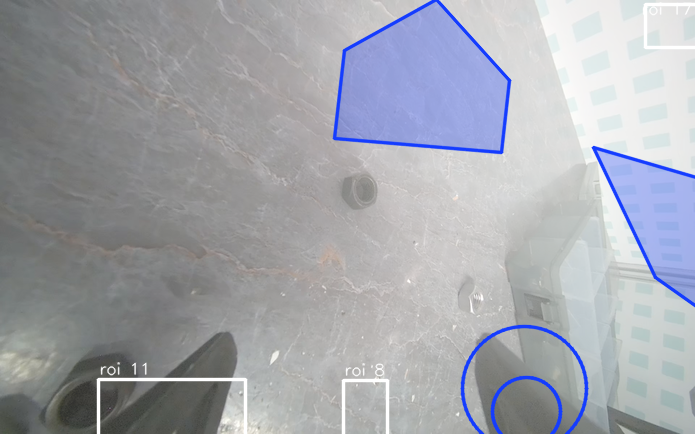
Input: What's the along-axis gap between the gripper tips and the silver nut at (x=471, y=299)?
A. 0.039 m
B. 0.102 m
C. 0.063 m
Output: B
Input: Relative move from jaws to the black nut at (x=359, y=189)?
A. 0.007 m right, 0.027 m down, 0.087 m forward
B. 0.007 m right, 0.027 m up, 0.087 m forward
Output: B
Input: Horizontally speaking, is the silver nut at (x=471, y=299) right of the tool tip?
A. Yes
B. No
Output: A
